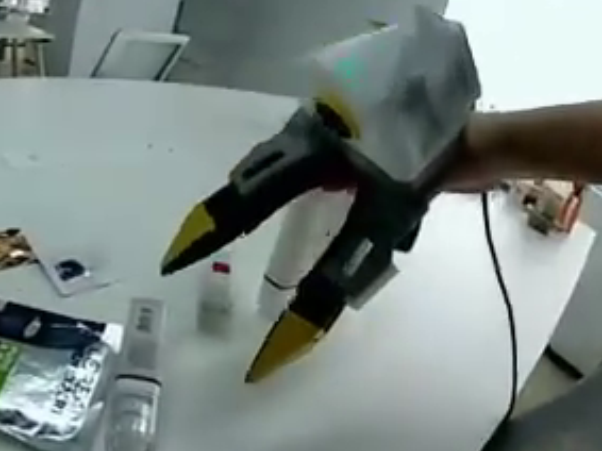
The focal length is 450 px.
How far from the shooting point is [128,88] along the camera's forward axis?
1073mm

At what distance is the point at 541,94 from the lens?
85.61 inches

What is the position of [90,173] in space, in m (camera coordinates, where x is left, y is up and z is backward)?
(0.271, 0.073, -0.539)

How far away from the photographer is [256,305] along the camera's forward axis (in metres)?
0.398

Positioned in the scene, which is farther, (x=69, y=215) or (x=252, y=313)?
(x=69, y=215)

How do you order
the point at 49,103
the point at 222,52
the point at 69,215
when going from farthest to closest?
the point at 222,52, the point at 49,103, the point at 69,215

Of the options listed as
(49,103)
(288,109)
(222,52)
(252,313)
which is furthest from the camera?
(222,52)

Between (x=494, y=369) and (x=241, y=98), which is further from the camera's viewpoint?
(x=241, y=98)

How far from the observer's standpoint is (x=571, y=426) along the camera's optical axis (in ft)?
0.970

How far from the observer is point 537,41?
6.973 feet

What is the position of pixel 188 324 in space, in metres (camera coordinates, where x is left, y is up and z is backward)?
(0.089, -0.079, -0.344)

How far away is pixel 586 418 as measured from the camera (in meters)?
0.288

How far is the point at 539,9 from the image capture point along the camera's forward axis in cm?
206.8

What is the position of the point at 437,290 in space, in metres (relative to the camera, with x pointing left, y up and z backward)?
(-0.176, -0.079, -0.555)

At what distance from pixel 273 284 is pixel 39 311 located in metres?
0.192

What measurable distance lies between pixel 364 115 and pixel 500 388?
13.70 inches

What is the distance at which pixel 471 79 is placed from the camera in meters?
0.179

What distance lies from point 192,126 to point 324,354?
0.647m

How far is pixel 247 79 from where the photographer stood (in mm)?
3374

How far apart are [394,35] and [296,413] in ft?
0.807

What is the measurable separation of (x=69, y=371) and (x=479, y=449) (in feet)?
1.052

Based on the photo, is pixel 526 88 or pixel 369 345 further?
pixel 526 88

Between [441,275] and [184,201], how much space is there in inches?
14.17
